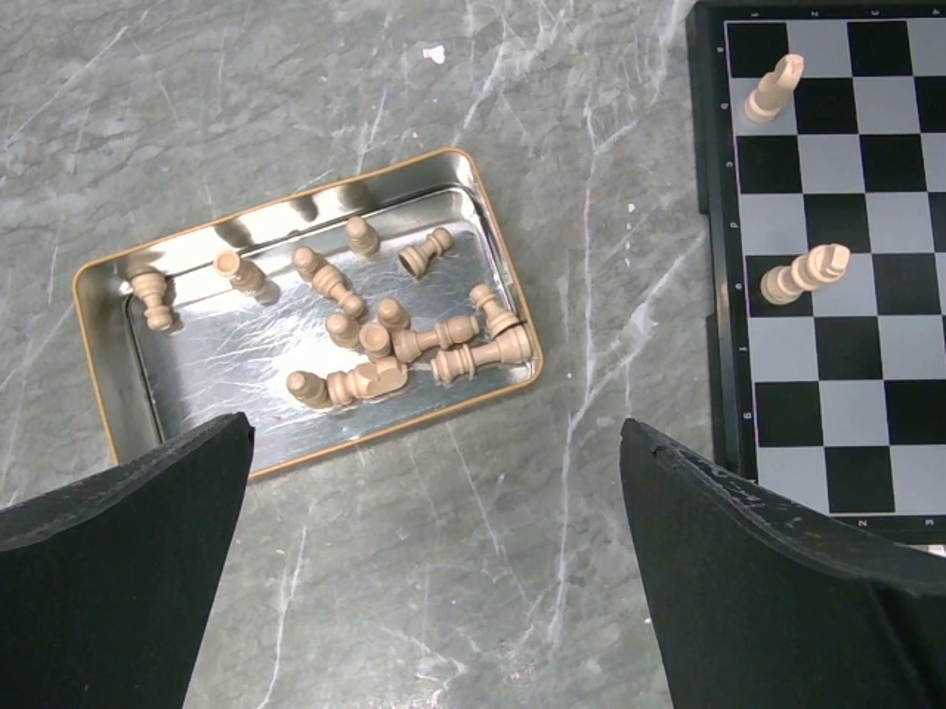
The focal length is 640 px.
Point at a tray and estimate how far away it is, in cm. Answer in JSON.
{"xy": [185, 375], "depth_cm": 32.5}
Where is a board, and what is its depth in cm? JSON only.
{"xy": [902, 409], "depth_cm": 30.4}
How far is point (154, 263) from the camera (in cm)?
30.8
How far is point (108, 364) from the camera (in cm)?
29.7
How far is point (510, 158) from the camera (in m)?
0.340
